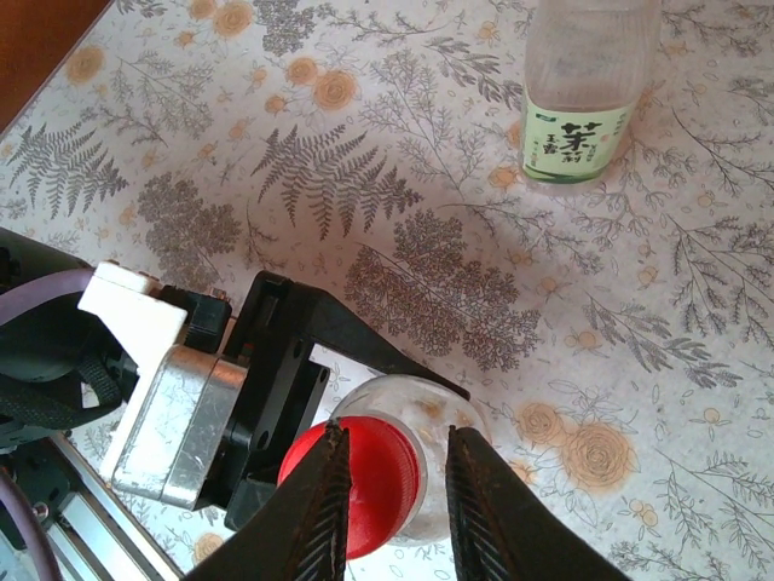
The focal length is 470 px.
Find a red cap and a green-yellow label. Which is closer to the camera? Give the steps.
Red cap: at (382, 456), depth ~ 10.7 cm
Green-yellow label: at (569, 145), depth ~ 27.8 cm
Depths: 10.7 < 27.8
Closer to the camera: red cap
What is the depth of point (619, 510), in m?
0.30
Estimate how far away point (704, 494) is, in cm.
29.5
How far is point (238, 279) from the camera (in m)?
0.40
